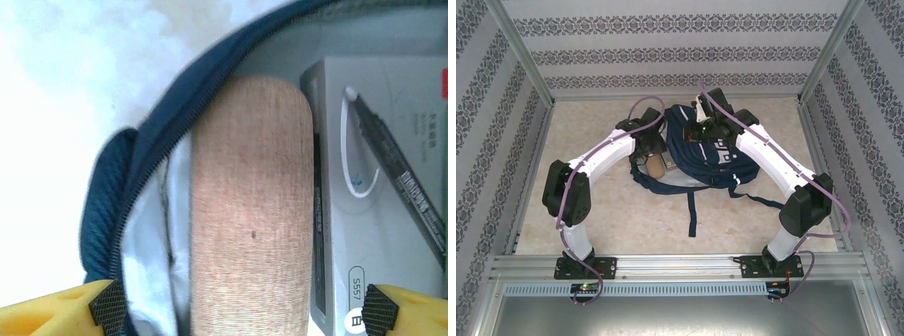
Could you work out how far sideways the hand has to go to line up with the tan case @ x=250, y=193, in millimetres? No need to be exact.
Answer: 3 millimeters right
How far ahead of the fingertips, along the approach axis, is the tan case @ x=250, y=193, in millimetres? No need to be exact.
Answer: about 58 millimeters
